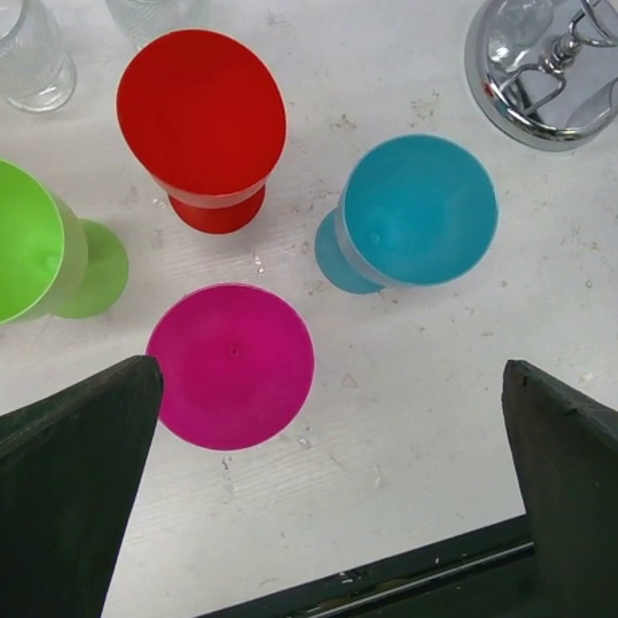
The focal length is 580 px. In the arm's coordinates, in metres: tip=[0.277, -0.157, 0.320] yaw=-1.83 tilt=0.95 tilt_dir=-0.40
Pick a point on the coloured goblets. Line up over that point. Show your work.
Coloured goblets: at (248, 371)
Where the gripper would land: (286, 352)
Gap right in the picture ≈ -0.019 m
Gap up in the picture ≈ -0.009 m
Picture right, in the arm's axes = (cos(yaw), sin(yaw)) = (cos(-1.83), sin(-1.83)) = (-0.256, -0.967)
Picture up, in the arm's axes = (-sin(yaw), cos(yaw)) = (0.967, -0.256)
Move = gap right × picture right + gap up × picture up = -0.019 × (-0.256, -0.967) + (-0.009) × (0.967, -0.256) = (-0.004, 0.021) m
New position = tip + move = (0.277, -0.157) + (-0.004, 0.021) = (0.273, -0.136) m
Distance to move = √((-0.004)² + 0.021²) = 0.021 m
Lined up before the move (within 0.02 m)? 0.021 ≥ 0.02, so no
